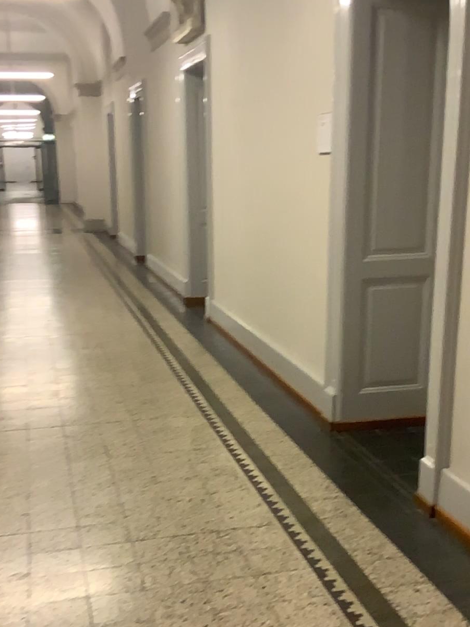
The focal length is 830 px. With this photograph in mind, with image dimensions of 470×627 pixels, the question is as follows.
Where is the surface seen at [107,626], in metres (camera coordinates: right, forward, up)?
(-0.42, 2.65, -1.02)

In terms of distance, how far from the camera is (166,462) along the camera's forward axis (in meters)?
4.12

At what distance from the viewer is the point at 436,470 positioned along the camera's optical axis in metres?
3.52

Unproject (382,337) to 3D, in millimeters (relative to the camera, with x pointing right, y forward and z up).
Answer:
(820, 4626, -134)

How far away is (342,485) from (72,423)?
5.47 feet

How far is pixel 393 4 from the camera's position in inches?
169

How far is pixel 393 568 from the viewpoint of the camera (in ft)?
9.90

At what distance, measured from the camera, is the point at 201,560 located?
10.2ft

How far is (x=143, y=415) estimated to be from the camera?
15.7 ft

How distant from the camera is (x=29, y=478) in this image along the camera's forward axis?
12.9 feet

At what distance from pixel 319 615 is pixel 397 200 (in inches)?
98.2

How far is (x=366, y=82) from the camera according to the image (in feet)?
14.2

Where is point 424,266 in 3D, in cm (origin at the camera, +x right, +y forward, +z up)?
(106, 467, 26)

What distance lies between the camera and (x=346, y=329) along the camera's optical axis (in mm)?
4512
